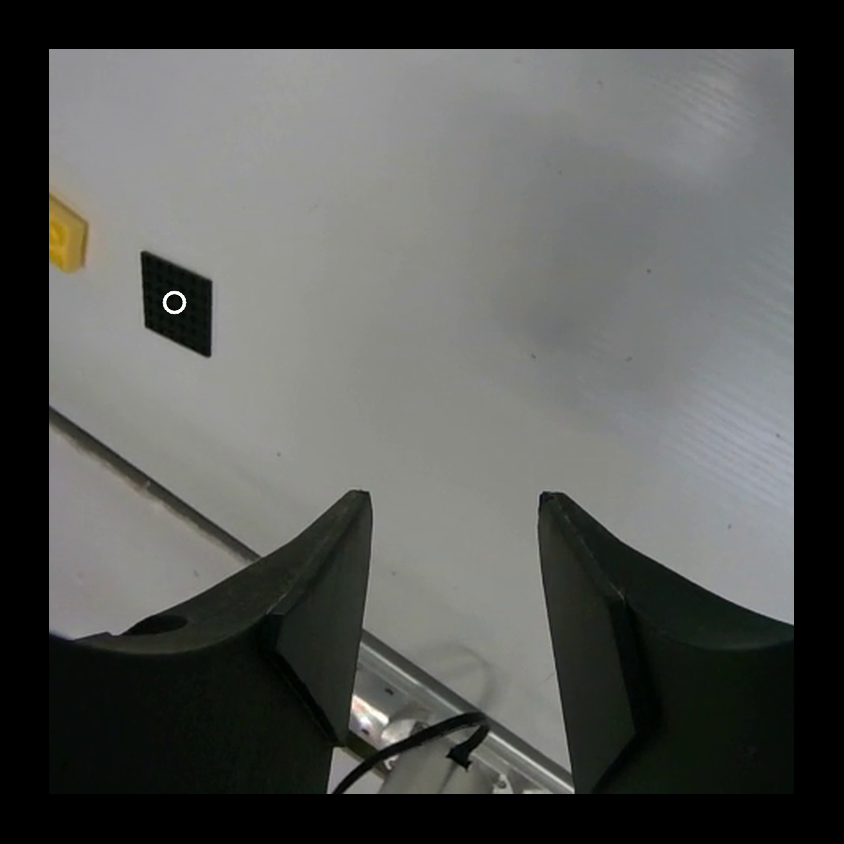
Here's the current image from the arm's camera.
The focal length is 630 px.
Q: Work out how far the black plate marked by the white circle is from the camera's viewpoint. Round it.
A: About 35 cm from the camera.
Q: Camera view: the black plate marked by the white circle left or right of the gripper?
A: The answer is left.
